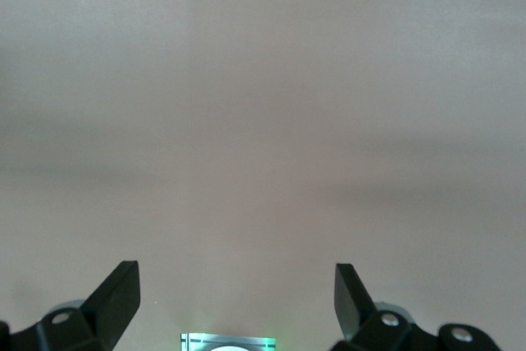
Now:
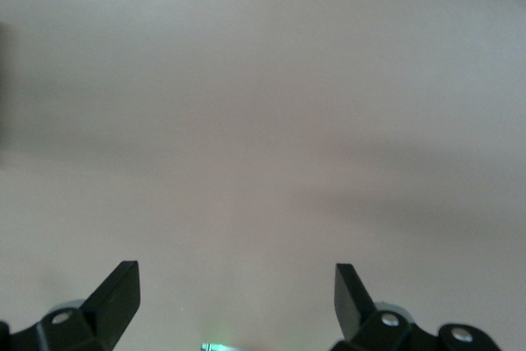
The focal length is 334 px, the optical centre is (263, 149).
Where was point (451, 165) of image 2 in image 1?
[388, 129]
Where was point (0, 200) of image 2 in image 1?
out of view
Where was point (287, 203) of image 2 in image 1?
[240, 186]
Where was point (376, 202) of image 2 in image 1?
[324, 174]
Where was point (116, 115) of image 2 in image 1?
[65, 121]
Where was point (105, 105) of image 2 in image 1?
[53, 113]
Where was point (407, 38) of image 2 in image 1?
[326, 13]
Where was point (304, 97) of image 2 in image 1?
[239, 81]
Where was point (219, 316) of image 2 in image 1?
[193, 306]
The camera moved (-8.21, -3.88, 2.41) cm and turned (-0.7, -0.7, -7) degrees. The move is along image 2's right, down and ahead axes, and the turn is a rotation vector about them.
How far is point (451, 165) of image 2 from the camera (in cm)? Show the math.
In image 1: (388, 129)
Lens distortion: small
Without the rotation = (388, 129) rotated by (0.7, 0.7, 7) degrees = (394, 141)
Parallax in x = 394 − 451 = -57 px
Pixels from centre = 394 − 263 = 131 px
Depth = (focal length × move right − pixels from centre × move ahead) ÷ parallax = (334 × (-8.21) − 131 × 2.41) ÷ (-57) = (-2742.14 − 315.71) ÷ (-57) = -3057.85 ÷ (-57) = 53.6 cm
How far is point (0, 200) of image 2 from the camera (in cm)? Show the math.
In image 1: out of view, so can't triangulate
Depth by eye ≈ 60.4 cm
